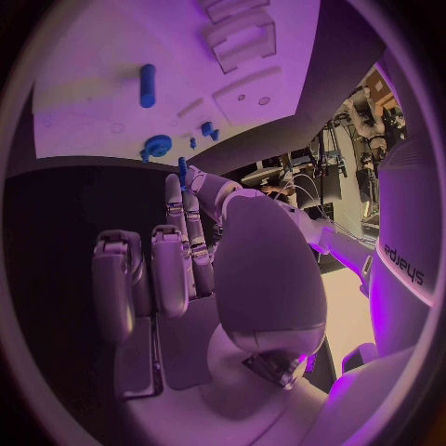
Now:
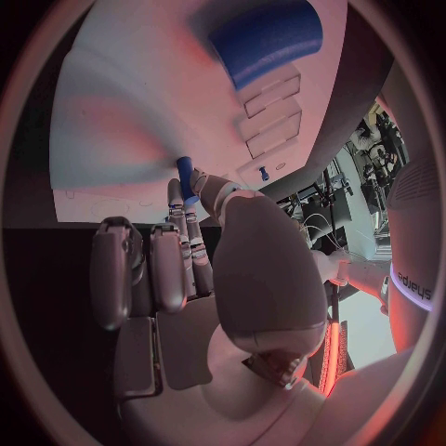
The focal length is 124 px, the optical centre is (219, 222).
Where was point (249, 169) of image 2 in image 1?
[226, 94]
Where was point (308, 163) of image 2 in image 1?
[298, 114]
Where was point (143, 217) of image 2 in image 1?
[118, 148]
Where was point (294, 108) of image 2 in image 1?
[266, 20]
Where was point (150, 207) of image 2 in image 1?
[123, 134]
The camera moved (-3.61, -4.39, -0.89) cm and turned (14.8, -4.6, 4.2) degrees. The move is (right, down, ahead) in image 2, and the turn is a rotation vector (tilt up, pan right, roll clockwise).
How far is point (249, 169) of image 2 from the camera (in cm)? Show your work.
Match in image 1: (226, 94)
Lens distortion: too large to triangulate
Depth by eye ≈ 19.9 cm
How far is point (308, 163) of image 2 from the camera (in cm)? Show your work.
Match in image 1: (298, 114)
Lens distortion: too large to triangulate
Depth by eye ≈ 29.3 cm
